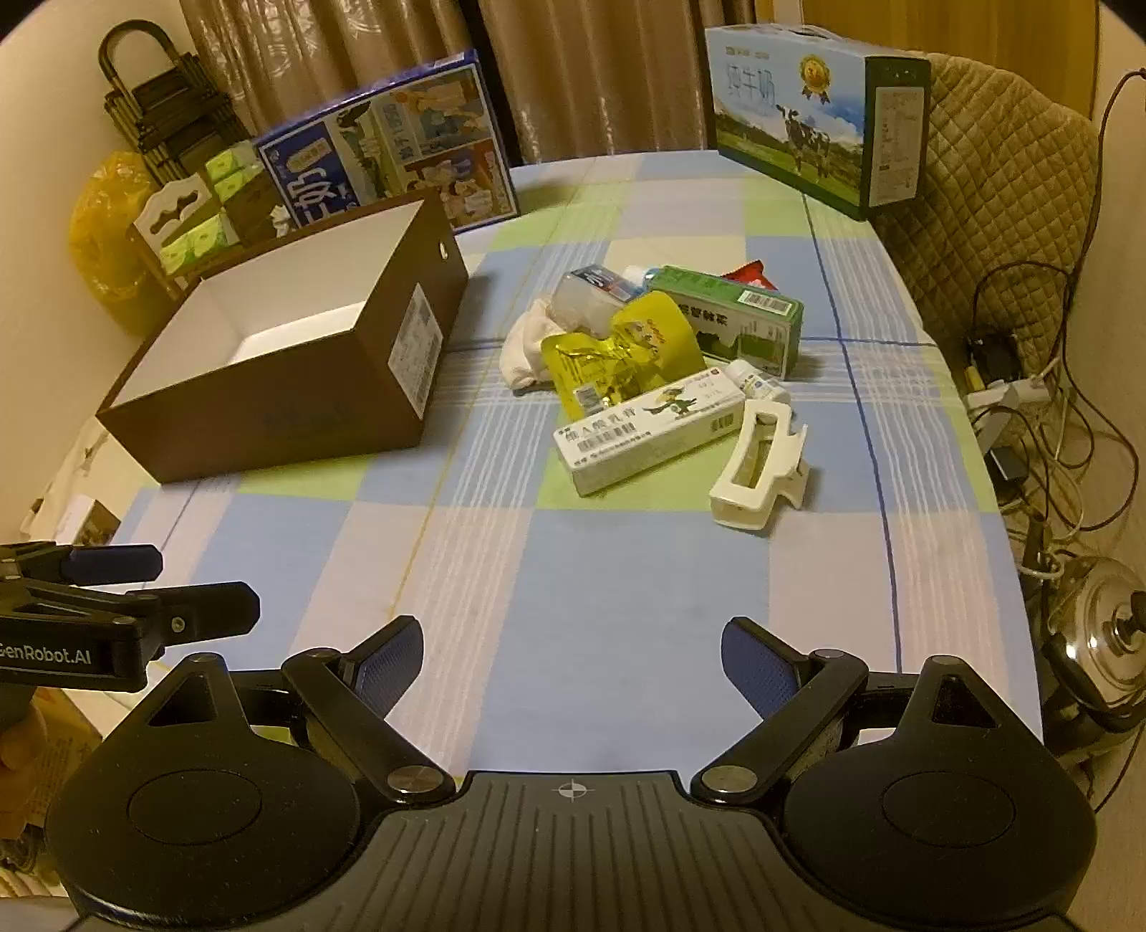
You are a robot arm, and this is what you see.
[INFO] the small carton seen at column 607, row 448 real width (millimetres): 47
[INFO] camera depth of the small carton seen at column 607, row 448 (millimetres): 335
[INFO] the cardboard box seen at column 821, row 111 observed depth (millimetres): 432
